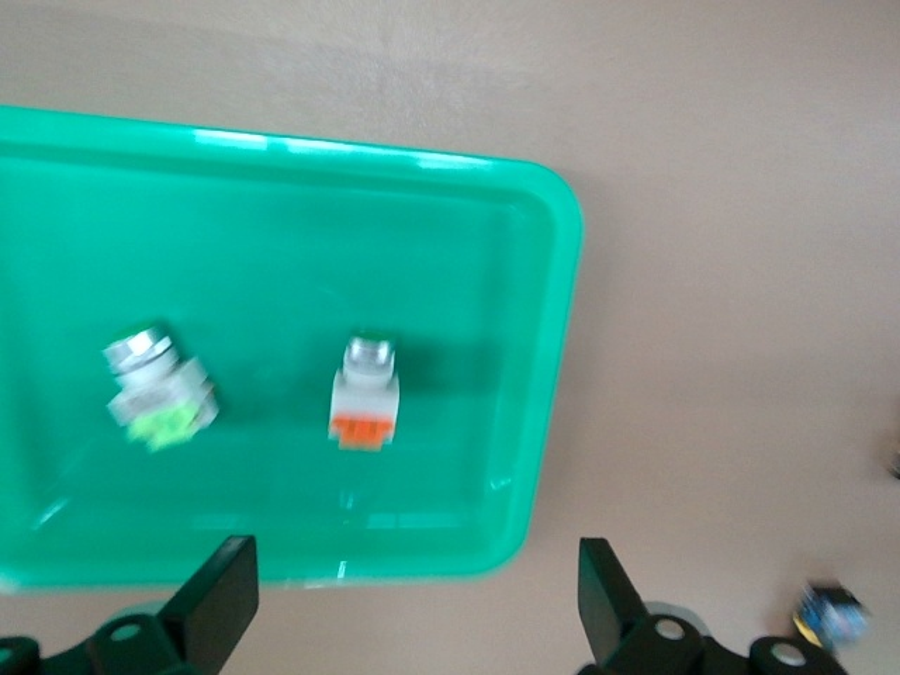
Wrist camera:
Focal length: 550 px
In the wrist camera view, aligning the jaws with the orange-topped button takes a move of 0.037 meters left and 0.019 meters up.
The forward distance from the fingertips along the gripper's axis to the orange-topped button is 0.135 meters.
